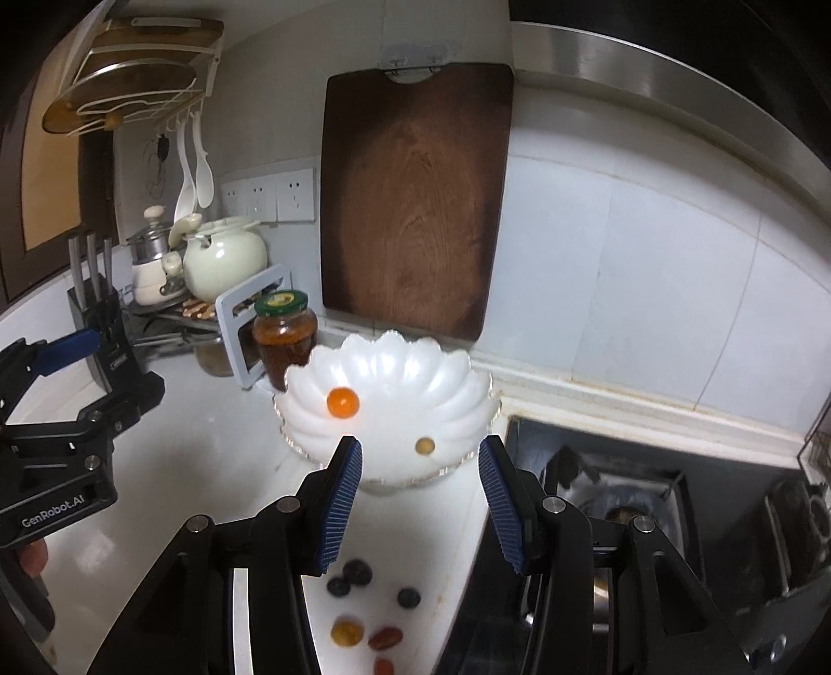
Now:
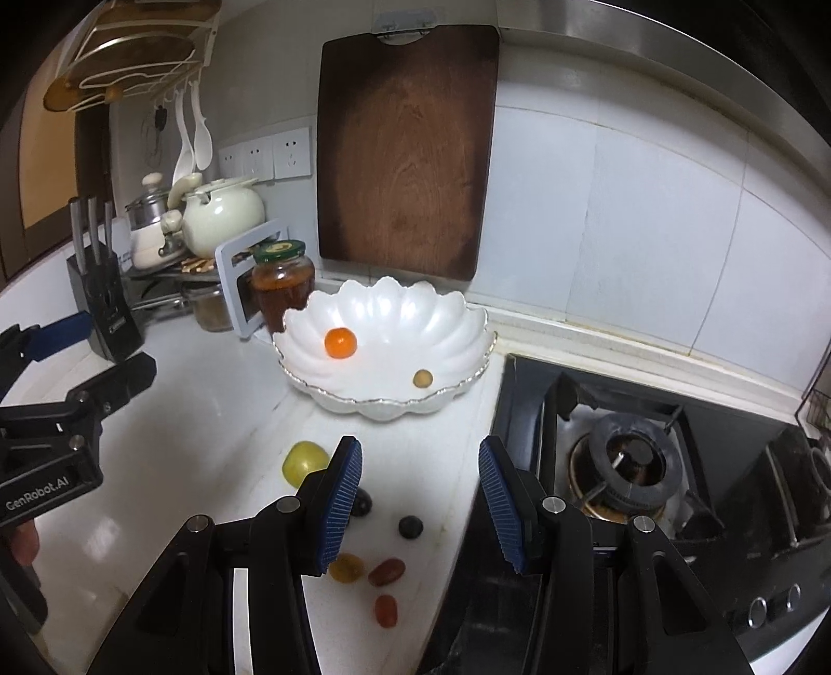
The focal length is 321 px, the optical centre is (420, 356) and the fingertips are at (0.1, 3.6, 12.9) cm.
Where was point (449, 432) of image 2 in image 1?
[450, 502]
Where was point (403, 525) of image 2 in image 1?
[402, 596]
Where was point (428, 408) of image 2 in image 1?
[429, 482]
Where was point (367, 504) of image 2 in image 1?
[368, 575]
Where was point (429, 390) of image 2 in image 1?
[431, 459]
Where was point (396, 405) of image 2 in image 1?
[396, 476]
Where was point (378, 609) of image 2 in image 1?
[376, 669]
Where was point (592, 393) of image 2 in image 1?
[594, 463]
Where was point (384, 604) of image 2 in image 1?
[381, 667]
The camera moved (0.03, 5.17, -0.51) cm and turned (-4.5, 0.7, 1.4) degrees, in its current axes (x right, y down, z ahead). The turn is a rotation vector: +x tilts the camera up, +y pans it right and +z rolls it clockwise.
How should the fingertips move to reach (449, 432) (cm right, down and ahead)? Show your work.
Match in image 1: (450, 502)
Lens distortion: too large to triangulate
Depth ~ 35.3 cm
Right of the camera ~ 3.3 cm
Down from the camera ~ 8.6 cm
From the fingertips = (right, down, depth) - fingertips = (3.3, 8.6, 35.3) - (0.1, 3.6, 12.9) = (3.2, 5.0, 22.4) cm
Would closing now pinch that exact spot? no
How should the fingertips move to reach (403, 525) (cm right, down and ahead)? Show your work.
Match in image 1: (402, 596)
Lens distortion: too large to triangulate
Depth ~ 25.0 cm
Right of the camera ~ -1.4 cm
Down from the camera ~ 14.6 cm
From the fingertips = (right, down, depth) - fingertips = (-1.4, 14.6, 25.0) - (0.1, 3.6, 12.9) = (-1.5, 11.0, 12.1) cm
Would closing now pinch that exact spot? no
